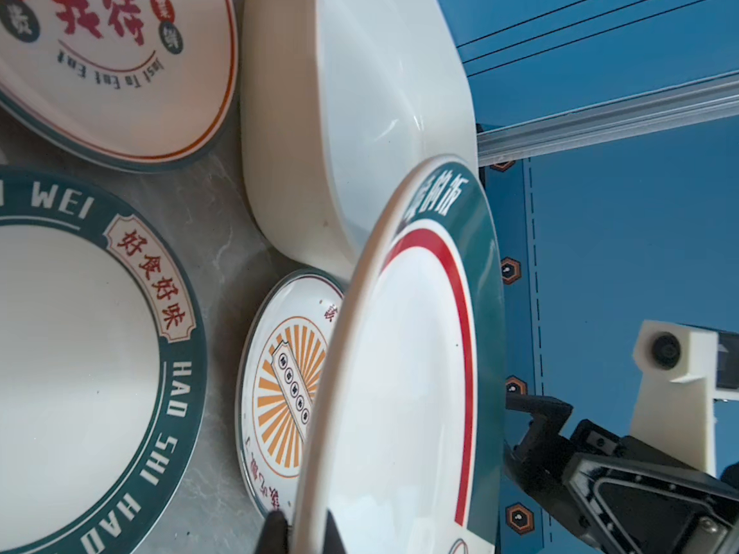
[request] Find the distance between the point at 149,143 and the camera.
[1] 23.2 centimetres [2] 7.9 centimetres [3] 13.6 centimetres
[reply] [1]
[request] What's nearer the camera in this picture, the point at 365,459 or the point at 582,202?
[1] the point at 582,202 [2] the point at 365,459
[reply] [2]
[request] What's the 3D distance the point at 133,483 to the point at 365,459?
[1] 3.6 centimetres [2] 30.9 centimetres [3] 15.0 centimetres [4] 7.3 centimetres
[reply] [3]
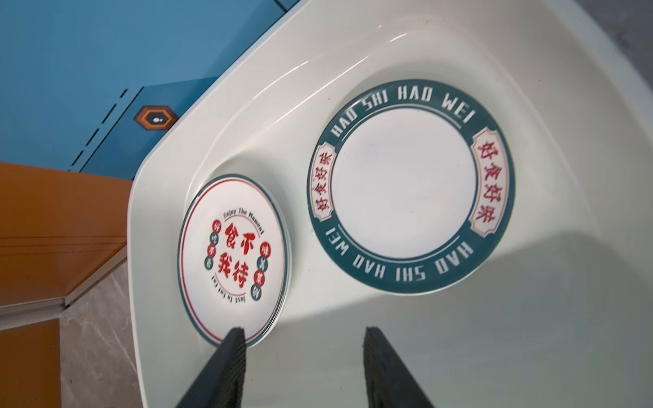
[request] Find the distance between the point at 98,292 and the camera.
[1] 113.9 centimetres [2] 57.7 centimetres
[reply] [2]
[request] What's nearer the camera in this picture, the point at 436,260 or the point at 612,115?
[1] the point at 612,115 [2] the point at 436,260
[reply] [1]
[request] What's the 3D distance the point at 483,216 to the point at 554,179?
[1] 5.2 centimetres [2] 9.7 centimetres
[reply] [1]
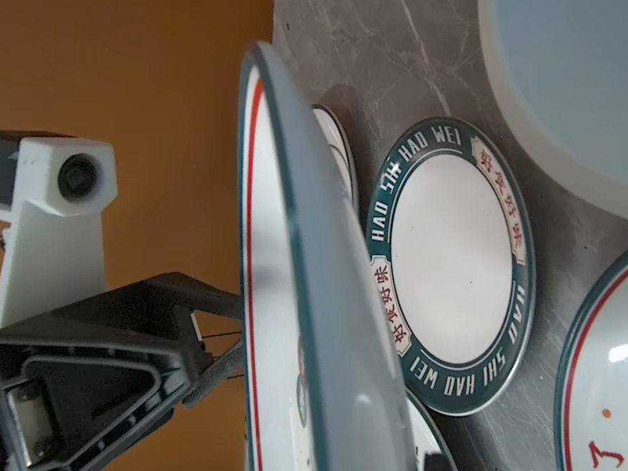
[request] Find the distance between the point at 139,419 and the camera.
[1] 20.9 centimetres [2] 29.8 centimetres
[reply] [1]
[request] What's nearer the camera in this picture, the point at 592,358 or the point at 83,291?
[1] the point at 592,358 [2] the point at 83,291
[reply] [1]
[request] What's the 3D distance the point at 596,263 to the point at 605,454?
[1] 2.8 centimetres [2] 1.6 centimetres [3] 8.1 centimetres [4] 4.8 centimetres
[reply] [3]
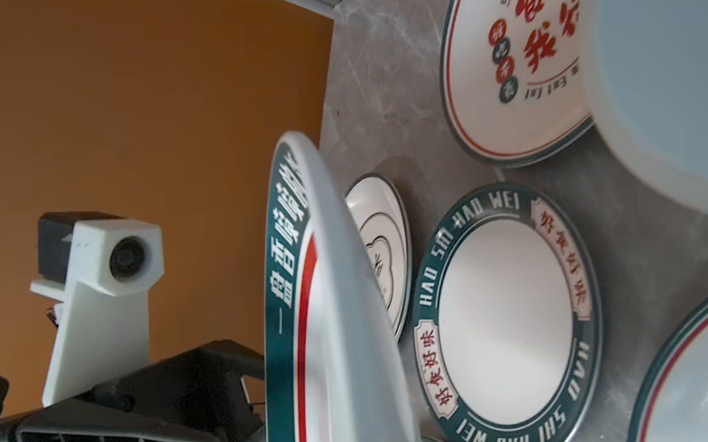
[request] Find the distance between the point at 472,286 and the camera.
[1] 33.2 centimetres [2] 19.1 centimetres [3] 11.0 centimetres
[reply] [1]
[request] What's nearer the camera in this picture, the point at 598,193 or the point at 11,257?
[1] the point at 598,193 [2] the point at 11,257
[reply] [1]
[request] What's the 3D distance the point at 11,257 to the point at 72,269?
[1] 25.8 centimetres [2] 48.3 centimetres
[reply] [2]
